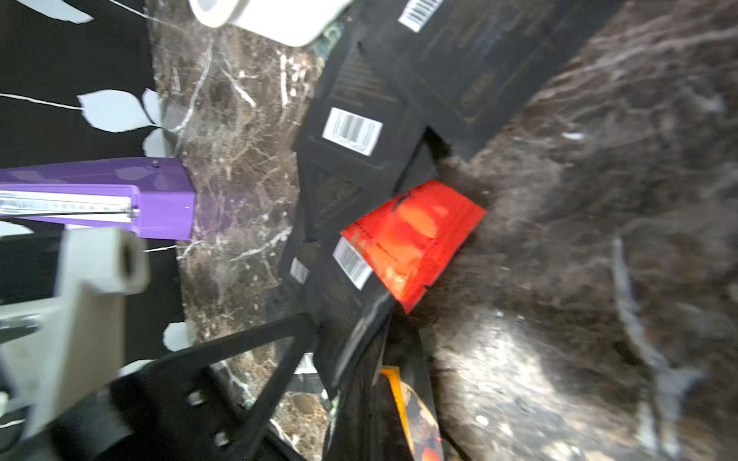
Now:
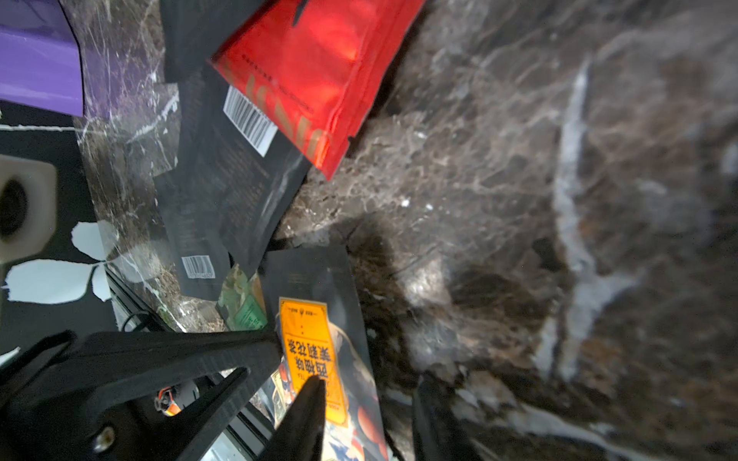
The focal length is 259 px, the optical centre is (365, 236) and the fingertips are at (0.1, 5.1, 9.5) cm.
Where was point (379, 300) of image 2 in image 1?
[486, 390]
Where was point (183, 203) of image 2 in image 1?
[290, 310]
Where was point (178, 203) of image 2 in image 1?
[284, 311]
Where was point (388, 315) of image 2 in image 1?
[496, 403]
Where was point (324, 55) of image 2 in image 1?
[412, 230]
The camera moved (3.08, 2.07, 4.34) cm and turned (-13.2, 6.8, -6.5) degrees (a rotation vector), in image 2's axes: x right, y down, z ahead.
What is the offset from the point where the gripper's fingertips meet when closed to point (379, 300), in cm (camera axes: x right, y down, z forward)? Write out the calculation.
Same point in image 1: (486, 390)
Lens distortion: small
With the camera's turn undone = (486, 390) rotated by (13.2, -6.8, 6.5) degrees = (428, 323)
Shift in x = 428 - 379 = 49 px
Pixels from centre = 428 - 365 = 63 px
Depth = (focal length × move right - pixels from centre × move ahead) / shift = (259 × 3.08 - 63 × 4.34) / 49 = (797.72 - 273.42) / 49 = 524.3 / 49 = 10.7 cm
Right of the camera = (x - centre x) × depth / focal length = (379 - 365) × 10.7 / 259 = 0.6 cm
Down from the camera = (y - centre y) × depth / focal length = (300 - 236) × 10.7 / 259 = 2.6 cm
Offset = (right, down, depth) - fingertips = (0.6, 2.6, 10.7) - (0.1, 5.1, 9.5) = (0.5, -2.5, 1.2) cm
Would the fingertips close on that exact spot? no
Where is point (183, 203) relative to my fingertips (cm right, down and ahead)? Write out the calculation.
Same point in image 1: (290, 310)
Lens distortion: small
With the camera's turn undone = (290, 310) rotated by (13.2, -6.8, 6.5) degrees = (254, 240)
Shift in x = 254 - 183 = 71 px
Pixels from centre = 254 - 365 = -111 px
Depth = (focal length × move right - pixels from centre × move ahead) / shift = (259 × 3.08 - (-111) × 4.34) / 71 = (797.72 - (-481.74)) / 71 = 1279.46 / 71 = 18.0 cm
Right of the camera = (x - centre x) × depth / focal length = (183 - 365) × 18.0 / 259 = -12.6 cm
Down from the camera = (y - centre y) × depth / focal length = (203 - 236) × 18.0 / 259 = -2.3 cm
Offset = (right, down, depth) - fingertips = (-12.6, -2.3, 18.0) - (0.1, 5.1, 9.5) = (-12.7, -7.4, 8.5) cm
Would the fingertips close on that exact spot? no
